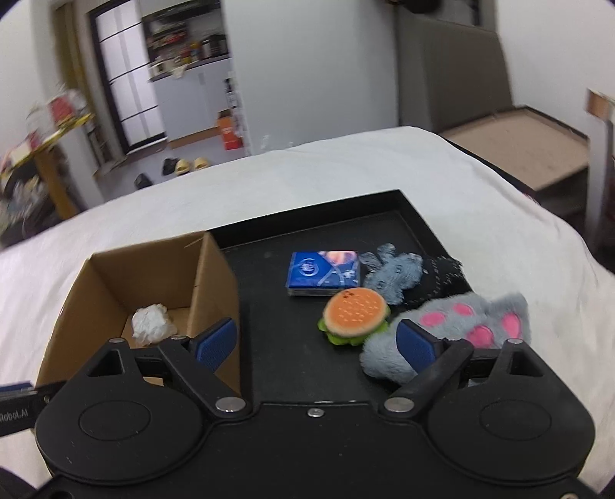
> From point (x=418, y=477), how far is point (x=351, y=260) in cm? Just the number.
26.5
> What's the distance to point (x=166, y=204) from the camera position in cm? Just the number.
53.1
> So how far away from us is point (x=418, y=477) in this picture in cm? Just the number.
3.5
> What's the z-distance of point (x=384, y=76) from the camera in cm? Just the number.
138.6
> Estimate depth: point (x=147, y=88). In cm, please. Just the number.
225.0
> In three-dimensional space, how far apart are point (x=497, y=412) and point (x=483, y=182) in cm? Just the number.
48.4
